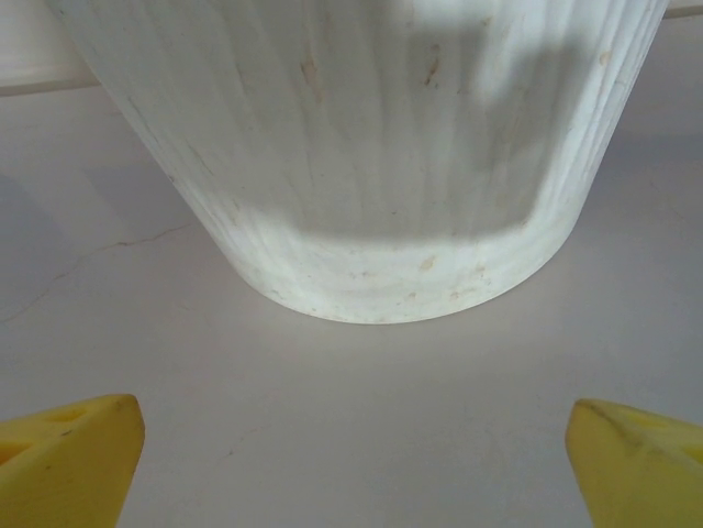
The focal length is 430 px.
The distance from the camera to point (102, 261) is 0.264 metres.
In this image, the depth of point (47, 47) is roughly 0.459 metres.
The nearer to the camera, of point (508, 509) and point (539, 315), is point (508, 509).
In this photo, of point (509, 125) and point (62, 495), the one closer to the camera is point (62, 495).
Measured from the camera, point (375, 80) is 0.106 metres away.
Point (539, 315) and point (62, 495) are 0.177 metres apart.
